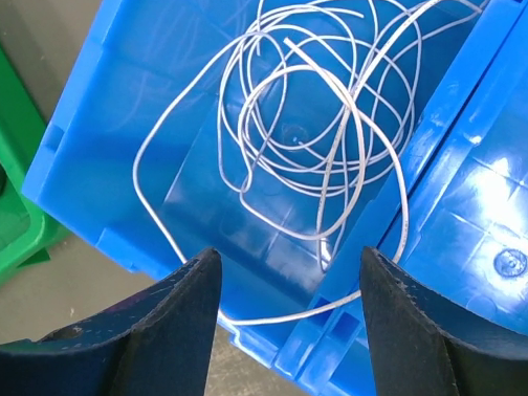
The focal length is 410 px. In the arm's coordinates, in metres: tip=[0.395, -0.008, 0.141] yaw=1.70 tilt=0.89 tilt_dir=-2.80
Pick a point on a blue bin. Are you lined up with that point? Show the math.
Blue bin: at (178, 1)
Where the gripper would land if lowered vertically: (338, 230)
Offset right in the picture: about -0.067 m
Offset up in the picture: about 0.116 m
Picture right, in the arm's axes = (cos(yaw), sin(yaw)) = (cos(1.70), sin(1.70)) = (-0.129, 0.992)
Picture up, in the arm's axes = (-sin(yaw), cos(yaw)) = (-0.992, -0.129)
Move = offset right * picture right + offset up * picture up = -0.067 * (-0.129, 0.992) + 0.116 * (-0.992, -0.129) = (-0.106, -0.081) m
New position = tip + move = (0.395, -0.008) + (-0.106, -0.081) = (0.289, -0.089) m
Distance to move = sqrt((-0.106)^2 + (-0.081)^2) = 0.133 m
Lined up (within 0.02 m)? 0.133 >= 0.02, so no
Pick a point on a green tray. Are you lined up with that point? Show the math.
Green tray: at (8, 232)
Where the gripper would land if lowered vertically: (338, 230)
Offset right in the picture: about -0.267 m
Offset up in the picture: about -0.009 m
Picture right, in the arm's axes = (cos(yaw), sin(yaw)) = (cos(1.70), sin(1.70)) = (-0.129, 0.992)
Picture up, in the arm's axes = (-sin(yaw), cos(yaw)) = (-0.992, -0.129)
Move = offset right * picture right + offset up * picture up = -0.267 * (-0.129, 0.992) + (-0.009) * (-0.992, -0.129) = (0.043, -0.264) m
New position = tip + move = (0.395, -0.008) + (0.043, -0.264) = (0.438, -0.272) m
Distance to move = sqrt(0.043^2 + (-0.264)^2) = 0.267 m
Lined up (within 0.02 m)? 0.267 >= 0.02, so no
